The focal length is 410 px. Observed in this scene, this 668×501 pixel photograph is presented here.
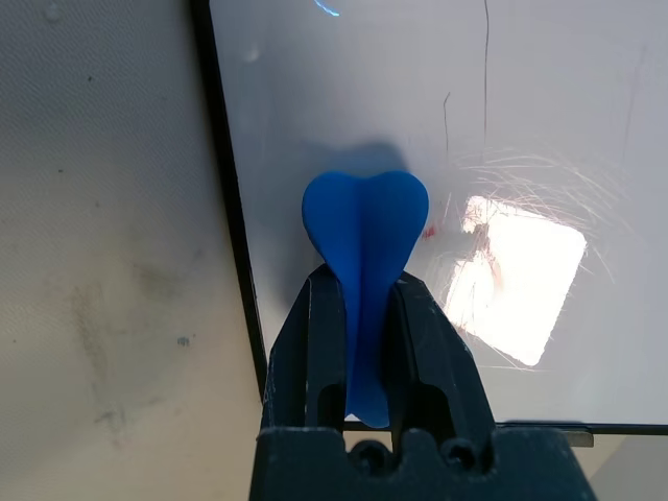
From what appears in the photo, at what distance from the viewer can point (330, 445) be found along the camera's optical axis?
0.060m

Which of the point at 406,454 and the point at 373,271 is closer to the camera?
the point at 406,454

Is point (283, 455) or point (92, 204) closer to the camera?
point (283, 455)

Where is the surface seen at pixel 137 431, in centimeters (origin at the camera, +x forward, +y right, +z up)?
(12.5, -5.9, -5.6)

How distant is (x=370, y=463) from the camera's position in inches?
2.59

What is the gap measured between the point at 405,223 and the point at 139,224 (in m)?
0.070

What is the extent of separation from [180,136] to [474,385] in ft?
0.301

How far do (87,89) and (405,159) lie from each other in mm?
80

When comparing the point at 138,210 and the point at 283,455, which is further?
the point at 138,210

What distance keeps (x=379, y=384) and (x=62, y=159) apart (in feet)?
0.310

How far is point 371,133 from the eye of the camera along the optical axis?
11.0 cm

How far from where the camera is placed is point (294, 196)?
0.394ft

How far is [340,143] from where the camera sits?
11.2 cm

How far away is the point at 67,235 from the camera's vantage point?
0.099m

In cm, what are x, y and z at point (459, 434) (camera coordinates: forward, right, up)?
(7.0, 2.2, -3.2)

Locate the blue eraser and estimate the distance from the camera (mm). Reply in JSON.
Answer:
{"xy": [366, 223], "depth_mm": 103}

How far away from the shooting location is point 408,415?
84mm

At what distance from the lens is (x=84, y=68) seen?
0.299 feet
